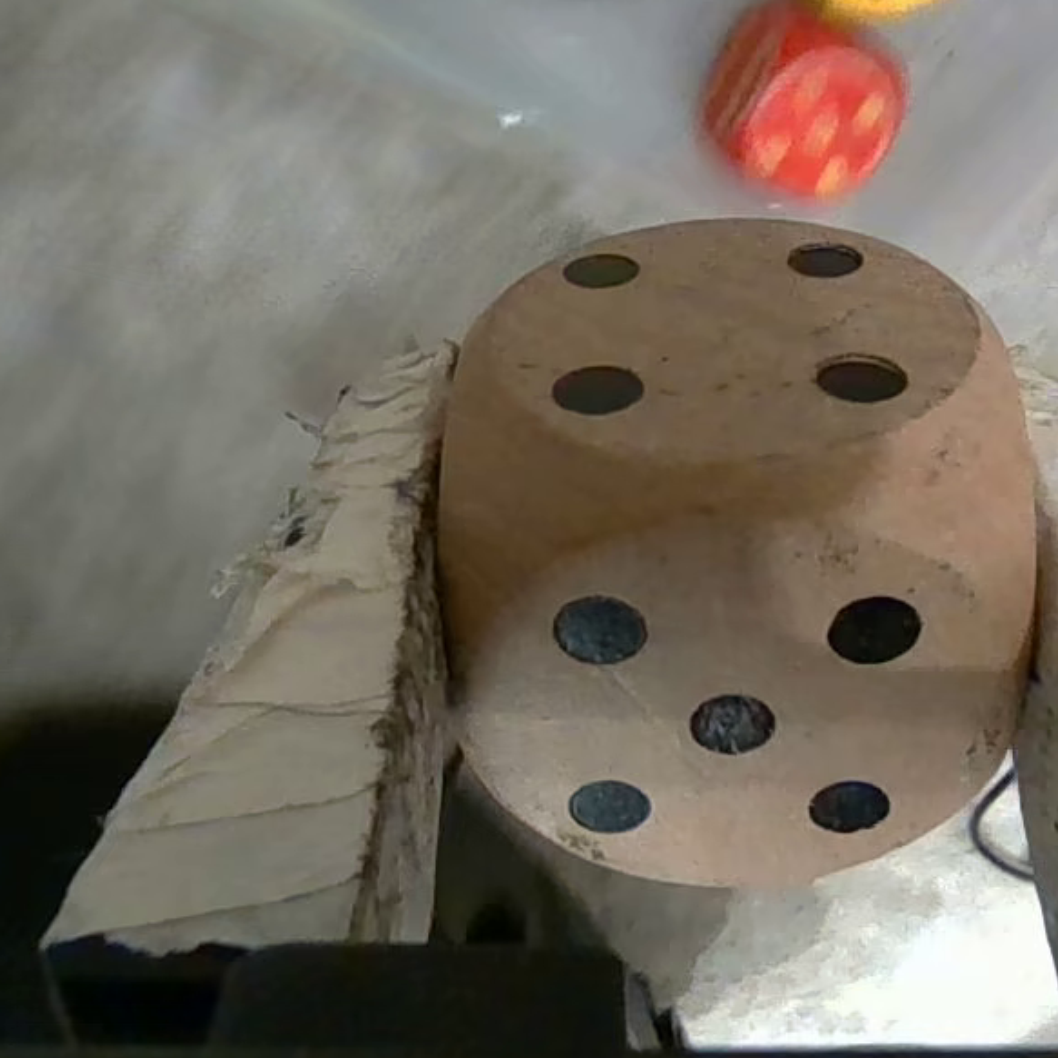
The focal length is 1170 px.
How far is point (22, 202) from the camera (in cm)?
36.9
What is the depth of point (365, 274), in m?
0.406
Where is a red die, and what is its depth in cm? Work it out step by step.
Pixel: (801, 106)
Edge pixels: (717, 60), (889, 146)
Span in the image = √((889 - 717)² + (146 - 60)²) = 192 px
Real span ≈ 6.0 cm
Distance from the camera = focal length · real span / span in the image = 1170 · 6.0 / 192 = 36.6 cm
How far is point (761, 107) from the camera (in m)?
0.338
